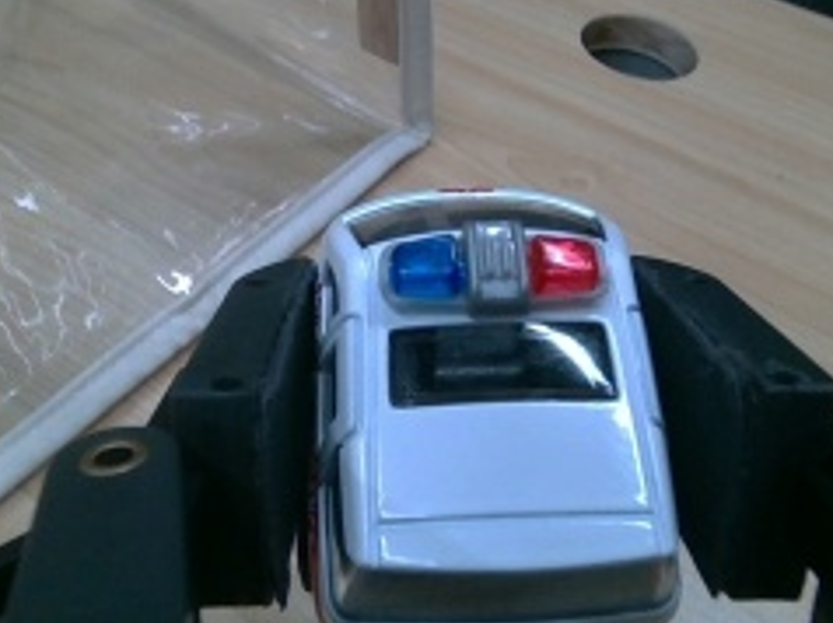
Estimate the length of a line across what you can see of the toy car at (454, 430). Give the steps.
Physical size ≈ 3.5 cm
Edges: (320, 430), (659, 430)
Size in pixels = 659 − 320 = 339 px
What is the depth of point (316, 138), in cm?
26.0
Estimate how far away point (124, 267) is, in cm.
21.5
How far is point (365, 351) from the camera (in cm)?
8.1
